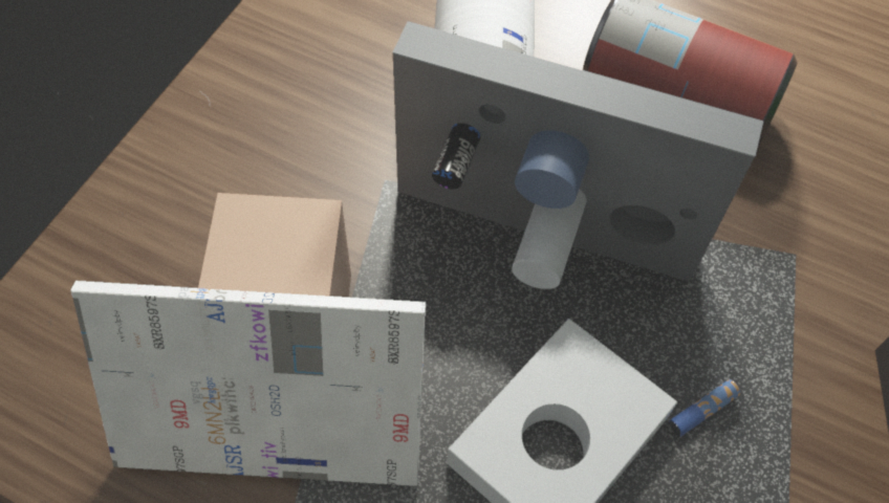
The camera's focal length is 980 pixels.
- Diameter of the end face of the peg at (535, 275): 0.027 m
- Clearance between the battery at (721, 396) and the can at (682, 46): 0.154 m
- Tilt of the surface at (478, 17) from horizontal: 9°
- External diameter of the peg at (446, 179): 0.017 m
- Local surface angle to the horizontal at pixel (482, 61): 0°
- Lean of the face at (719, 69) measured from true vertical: 61°
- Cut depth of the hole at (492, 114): 0.007 m
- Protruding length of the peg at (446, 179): 0.033 m
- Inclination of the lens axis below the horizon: 60°
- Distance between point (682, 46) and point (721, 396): 0.215 m
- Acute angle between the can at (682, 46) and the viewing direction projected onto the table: 65°
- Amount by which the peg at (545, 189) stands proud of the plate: 0.026 m
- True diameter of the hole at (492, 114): 0.015 m
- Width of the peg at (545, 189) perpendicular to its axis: 0.034 m
